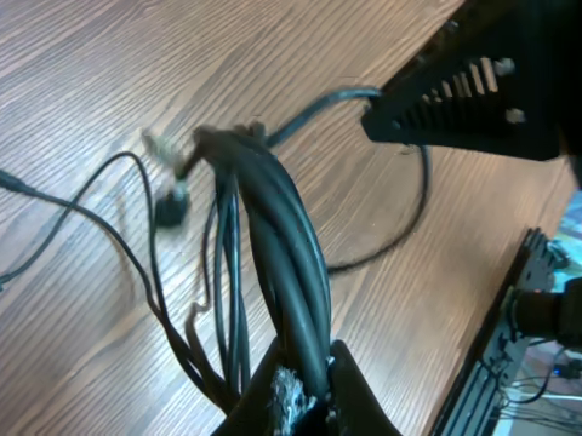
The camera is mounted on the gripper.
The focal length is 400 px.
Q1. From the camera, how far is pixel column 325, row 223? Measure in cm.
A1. approx. 45.8cm

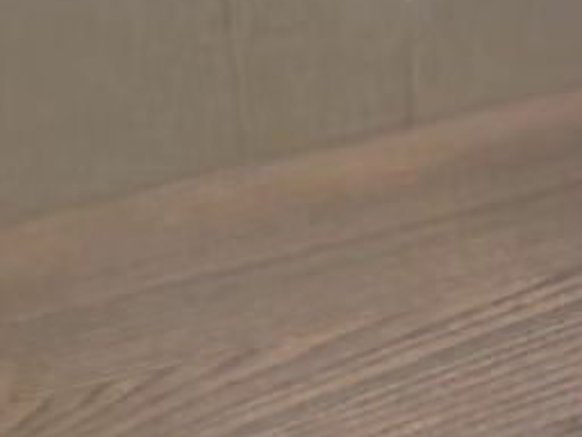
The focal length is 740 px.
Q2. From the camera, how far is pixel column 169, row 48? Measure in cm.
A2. approx. 58.6cm

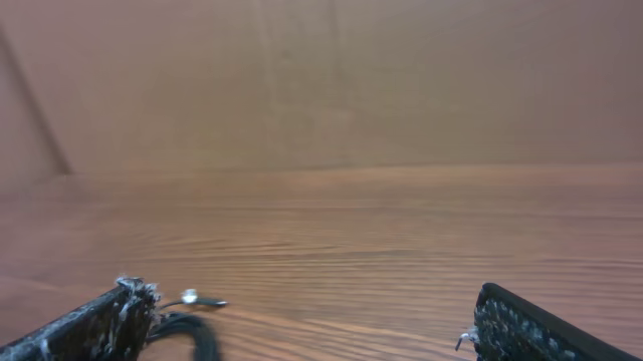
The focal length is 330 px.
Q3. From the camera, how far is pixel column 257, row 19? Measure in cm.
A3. approx. 58.9cm

